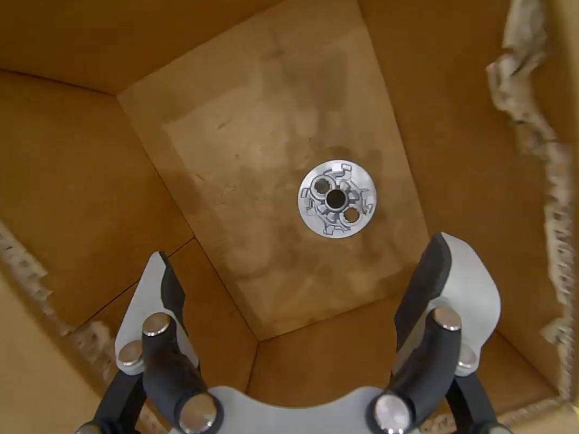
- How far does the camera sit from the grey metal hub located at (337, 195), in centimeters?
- Close to 19.7 centimeters.
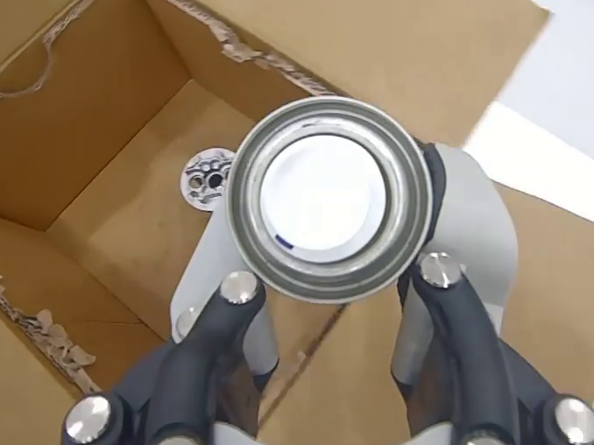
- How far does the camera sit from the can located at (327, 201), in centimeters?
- Close to 9.6 centimeters.
